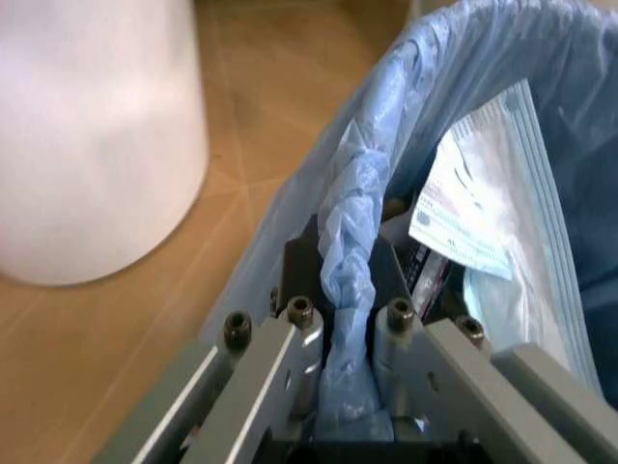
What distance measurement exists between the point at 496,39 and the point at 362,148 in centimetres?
10.2

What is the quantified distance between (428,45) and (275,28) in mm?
654

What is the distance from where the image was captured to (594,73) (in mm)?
159

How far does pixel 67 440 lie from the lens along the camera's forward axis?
1.160 feet

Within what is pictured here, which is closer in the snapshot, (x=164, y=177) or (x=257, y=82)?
(x=164, y=177)

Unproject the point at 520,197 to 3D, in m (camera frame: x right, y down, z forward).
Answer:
(0.132, -0.016, 0.193)

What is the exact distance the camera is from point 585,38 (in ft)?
0.505

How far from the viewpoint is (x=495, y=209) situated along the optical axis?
0.192 meters

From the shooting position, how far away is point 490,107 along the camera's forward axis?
18.4 cm

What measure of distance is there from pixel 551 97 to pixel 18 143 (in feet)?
1.315

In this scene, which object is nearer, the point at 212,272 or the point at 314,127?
the point at 212,272

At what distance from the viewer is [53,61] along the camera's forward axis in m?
0.255

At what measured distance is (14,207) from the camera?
1.018 feet

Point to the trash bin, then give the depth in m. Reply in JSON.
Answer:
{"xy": [352, 213], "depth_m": 0.105}

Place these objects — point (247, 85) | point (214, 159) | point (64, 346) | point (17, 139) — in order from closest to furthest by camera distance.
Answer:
point (17, 139)
point (64, 346)
point (214, 159)
point (247, 85)

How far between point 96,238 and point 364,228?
0.390 metres

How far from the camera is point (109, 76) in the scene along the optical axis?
296 mm

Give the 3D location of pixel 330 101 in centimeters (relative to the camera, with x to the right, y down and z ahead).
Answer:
(4.8, -19.9, 63.3)
